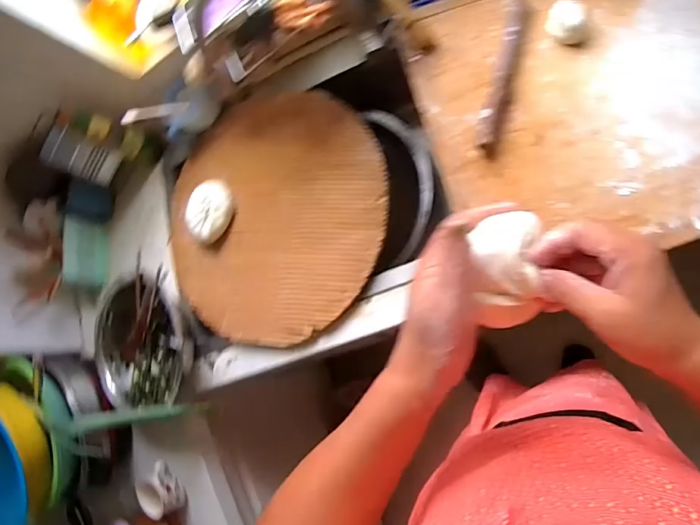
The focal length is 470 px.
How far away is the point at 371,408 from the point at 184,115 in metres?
0.665

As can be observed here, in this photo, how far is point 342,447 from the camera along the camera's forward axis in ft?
1.090

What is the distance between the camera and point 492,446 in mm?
376

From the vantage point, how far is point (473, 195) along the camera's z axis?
622 millimetres

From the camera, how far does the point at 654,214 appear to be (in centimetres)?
51.0

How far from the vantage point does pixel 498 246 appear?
12.41 inches

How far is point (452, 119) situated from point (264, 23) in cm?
32.3

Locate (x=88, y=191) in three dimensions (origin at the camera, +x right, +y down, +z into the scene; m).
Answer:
(-0.594, -0.159, 0.927)

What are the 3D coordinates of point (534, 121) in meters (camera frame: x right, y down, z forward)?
(0.246, -0.198, 0.591)

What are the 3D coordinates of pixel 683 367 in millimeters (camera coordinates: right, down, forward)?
(214, 68, 244)

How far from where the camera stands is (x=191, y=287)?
836 millimetres

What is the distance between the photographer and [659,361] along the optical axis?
0.838ft

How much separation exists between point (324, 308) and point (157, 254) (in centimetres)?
40.8

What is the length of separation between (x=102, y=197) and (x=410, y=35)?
2.384ft

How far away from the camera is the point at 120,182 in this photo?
1.003 meters

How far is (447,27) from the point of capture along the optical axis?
650 mm
